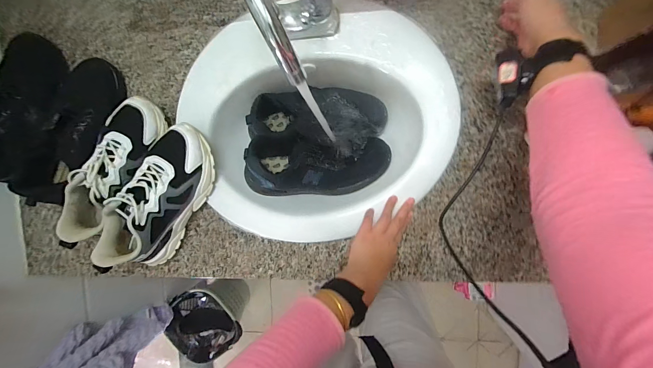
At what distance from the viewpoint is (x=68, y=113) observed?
53.9cm

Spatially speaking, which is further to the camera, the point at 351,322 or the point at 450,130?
the point at 450,130

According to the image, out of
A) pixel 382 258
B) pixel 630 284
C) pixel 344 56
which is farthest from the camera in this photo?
pixel 344 56

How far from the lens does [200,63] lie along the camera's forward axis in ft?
1.79

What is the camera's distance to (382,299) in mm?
727

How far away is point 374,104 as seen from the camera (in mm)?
582

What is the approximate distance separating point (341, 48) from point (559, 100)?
33.5 centimetres

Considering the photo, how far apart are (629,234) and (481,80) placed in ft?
1.20

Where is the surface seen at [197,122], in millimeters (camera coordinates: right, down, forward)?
(-243, -116, 567)

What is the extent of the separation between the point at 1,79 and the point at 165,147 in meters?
0.36

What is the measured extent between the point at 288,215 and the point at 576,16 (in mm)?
609

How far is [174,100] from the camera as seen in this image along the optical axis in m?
0.58

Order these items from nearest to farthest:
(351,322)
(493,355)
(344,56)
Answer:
(351,322), (344,56), (493,355)

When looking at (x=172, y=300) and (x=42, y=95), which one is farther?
(x=172, y=300)

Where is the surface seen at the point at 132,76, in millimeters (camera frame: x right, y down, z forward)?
(-377, -208, 584)

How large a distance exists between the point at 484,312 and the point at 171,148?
141.4cm

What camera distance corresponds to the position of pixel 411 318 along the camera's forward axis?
68.1cm

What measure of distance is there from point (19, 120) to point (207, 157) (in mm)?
343

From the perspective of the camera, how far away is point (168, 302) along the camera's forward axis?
1169mm

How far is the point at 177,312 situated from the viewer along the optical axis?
47.39 inches

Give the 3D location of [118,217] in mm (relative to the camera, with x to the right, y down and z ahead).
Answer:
(-352, 56, 510)

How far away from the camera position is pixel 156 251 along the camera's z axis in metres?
0.56

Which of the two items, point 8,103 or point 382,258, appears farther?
point 8,103
